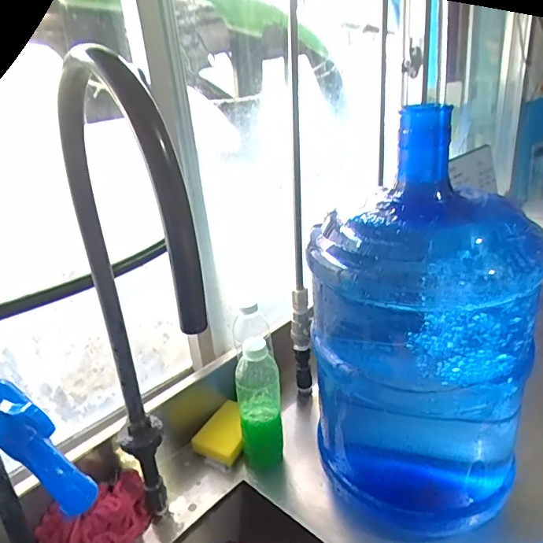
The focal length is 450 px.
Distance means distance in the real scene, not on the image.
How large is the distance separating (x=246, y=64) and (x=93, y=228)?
154.5cm

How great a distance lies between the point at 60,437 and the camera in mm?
695

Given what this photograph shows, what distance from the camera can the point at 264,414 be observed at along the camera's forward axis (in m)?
0.628

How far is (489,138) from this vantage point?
1.385 meters

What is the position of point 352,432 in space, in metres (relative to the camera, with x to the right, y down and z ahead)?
(0.109, 0.216, 0.608)

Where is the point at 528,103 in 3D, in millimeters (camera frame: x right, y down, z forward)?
(890, -582, 1569)

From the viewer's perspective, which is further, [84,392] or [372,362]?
[84,392]

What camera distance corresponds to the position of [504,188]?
5.666 ft

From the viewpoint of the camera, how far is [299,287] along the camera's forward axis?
72.0 cm

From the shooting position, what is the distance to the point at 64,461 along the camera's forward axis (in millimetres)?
253

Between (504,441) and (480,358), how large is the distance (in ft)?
0.453

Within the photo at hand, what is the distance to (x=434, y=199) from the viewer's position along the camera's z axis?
463mm

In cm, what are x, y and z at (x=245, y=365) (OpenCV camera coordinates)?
(-3.4, 12.7, 61.1)

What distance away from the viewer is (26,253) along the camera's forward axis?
2.129ft

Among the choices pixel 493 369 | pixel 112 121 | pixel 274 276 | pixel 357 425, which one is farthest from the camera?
pixel 274 276

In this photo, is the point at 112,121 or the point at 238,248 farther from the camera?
the point at 238,248

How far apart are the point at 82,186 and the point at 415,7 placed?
2.676ft

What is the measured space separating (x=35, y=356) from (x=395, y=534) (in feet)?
1.754

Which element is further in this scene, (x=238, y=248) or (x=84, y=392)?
(x=238, y=248)

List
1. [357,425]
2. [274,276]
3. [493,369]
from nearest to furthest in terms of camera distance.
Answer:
[493,369], [357,425], [274,276]

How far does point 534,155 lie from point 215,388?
157.3 centimetres

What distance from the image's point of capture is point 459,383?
0.536 meters

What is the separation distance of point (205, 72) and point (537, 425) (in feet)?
8.271
